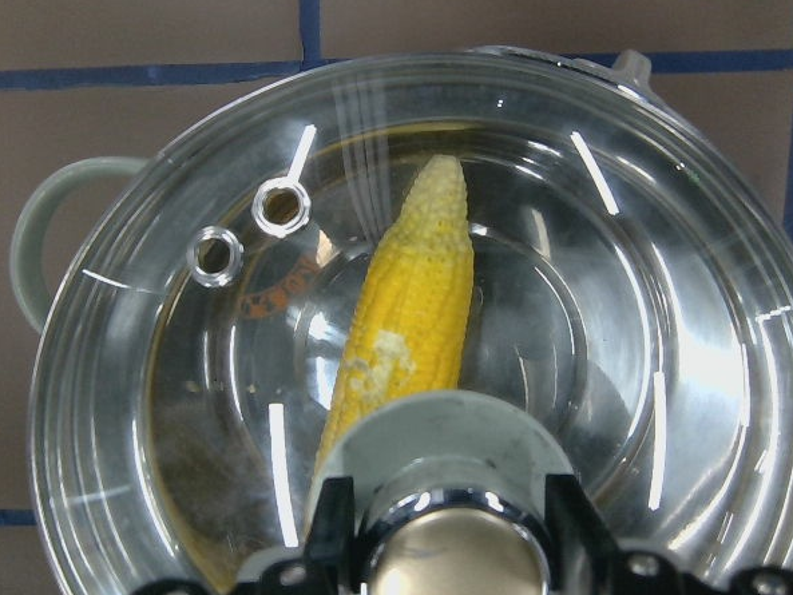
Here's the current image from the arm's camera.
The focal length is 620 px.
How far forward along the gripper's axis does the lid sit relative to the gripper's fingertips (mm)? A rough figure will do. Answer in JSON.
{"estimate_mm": 98}
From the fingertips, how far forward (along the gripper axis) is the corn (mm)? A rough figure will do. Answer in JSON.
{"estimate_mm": 74}
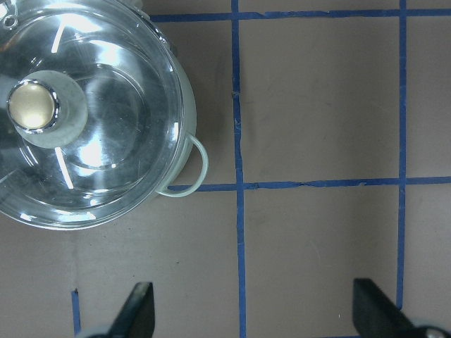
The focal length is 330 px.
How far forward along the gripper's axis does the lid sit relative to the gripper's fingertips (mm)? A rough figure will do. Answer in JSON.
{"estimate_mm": 126}
